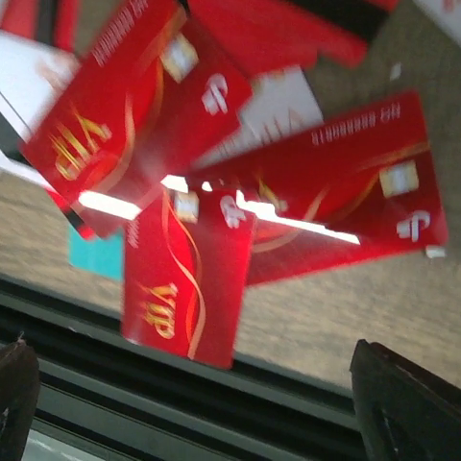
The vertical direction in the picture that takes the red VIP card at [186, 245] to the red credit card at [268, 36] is up.
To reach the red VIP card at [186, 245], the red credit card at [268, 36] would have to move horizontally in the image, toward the left.
